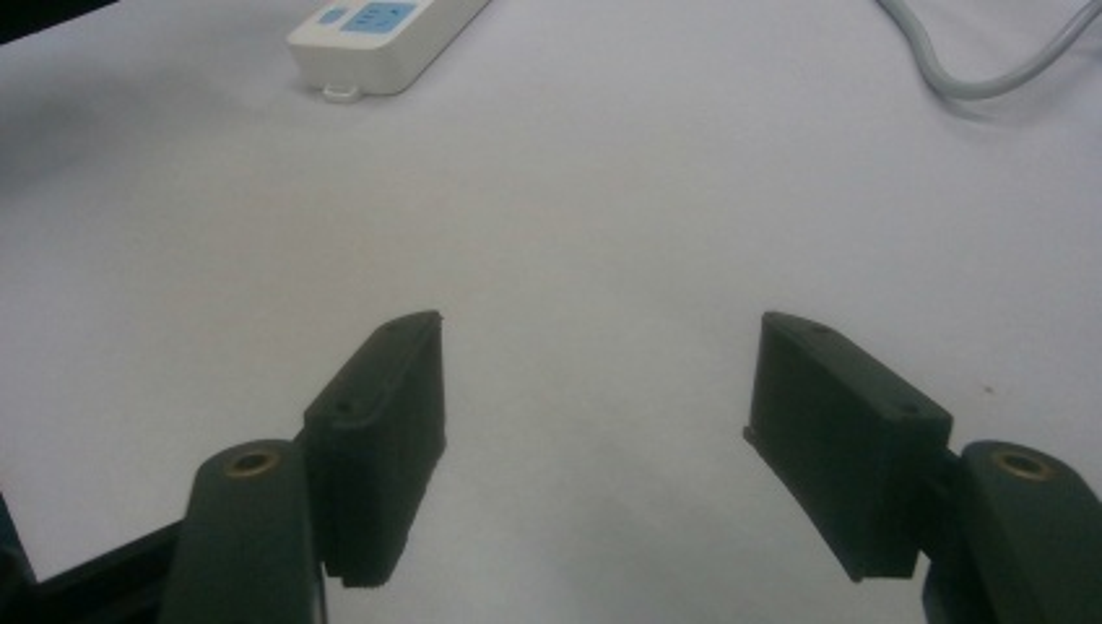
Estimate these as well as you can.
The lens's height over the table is 16 centimetres.
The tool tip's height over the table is 7 centimetres.
